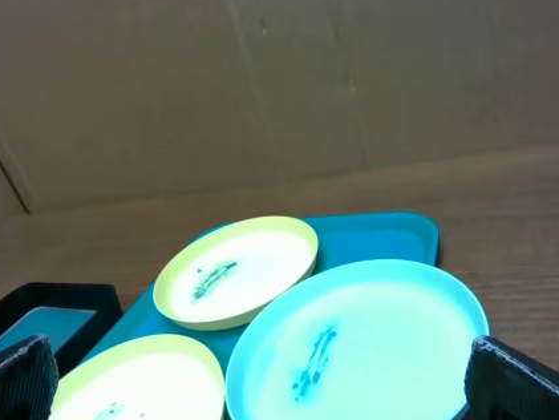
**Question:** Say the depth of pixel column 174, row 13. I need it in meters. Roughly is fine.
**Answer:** 0.62 meters.

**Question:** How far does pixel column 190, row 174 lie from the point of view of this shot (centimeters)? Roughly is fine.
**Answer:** 76 centimeters.

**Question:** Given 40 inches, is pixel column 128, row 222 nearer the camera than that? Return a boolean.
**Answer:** True

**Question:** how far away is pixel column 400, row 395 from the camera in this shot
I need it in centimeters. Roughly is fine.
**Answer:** 28 centimeters.

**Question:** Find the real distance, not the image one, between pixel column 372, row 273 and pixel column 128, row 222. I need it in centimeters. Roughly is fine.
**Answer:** 49 centimeters.

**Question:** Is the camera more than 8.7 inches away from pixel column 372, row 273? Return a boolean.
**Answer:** True

